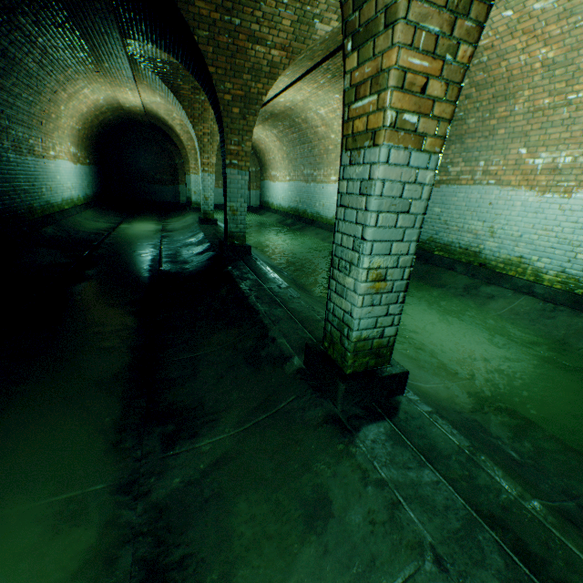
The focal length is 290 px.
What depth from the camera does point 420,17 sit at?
1.47m

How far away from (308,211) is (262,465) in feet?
42.6

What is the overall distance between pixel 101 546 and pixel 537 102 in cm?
773

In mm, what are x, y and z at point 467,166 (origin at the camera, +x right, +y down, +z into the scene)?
(3864, -2746, 6391)

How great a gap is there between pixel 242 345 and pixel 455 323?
152 inches

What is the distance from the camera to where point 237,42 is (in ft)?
15.8

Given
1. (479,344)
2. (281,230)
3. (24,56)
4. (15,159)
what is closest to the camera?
(479,344)

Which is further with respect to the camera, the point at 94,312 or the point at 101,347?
the point at 94,312

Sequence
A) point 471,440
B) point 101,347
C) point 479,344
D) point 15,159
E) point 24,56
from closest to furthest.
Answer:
point 471,440, point 101,347, point 479,344, point 24,56, point 15,159

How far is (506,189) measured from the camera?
225 inches

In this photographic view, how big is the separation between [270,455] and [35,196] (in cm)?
1000

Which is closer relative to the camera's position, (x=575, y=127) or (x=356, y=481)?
(x=356, y=481)

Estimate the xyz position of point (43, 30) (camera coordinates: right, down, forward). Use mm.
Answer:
(-5036, -5295, 5914)

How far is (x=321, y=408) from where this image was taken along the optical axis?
219 cm

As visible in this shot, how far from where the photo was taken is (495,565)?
4.32 ft

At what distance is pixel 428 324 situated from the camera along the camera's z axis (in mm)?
4965

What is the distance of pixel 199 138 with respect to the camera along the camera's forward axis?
9.84 meters

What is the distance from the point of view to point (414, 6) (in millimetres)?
1434

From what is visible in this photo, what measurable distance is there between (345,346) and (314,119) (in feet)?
35.9

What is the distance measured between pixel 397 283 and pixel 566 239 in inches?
191

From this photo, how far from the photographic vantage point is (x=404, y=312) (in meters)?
5.39

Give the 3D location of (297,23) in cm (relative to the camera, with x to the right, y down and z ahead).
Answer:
(10, -433, 470)
